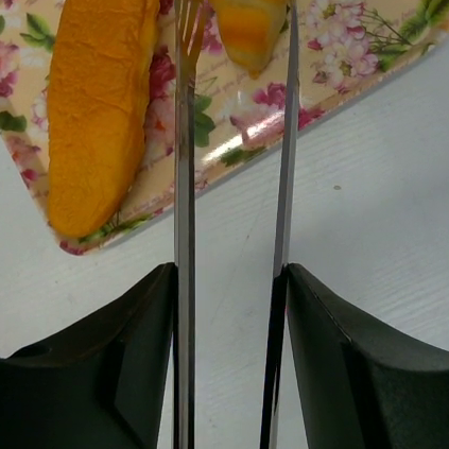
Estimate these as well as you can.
Prompt: Nearer to the end effector: the short orange bread seen at (99, 82) or the floral tray seen at (377, 6)?
Response: the short orange bread

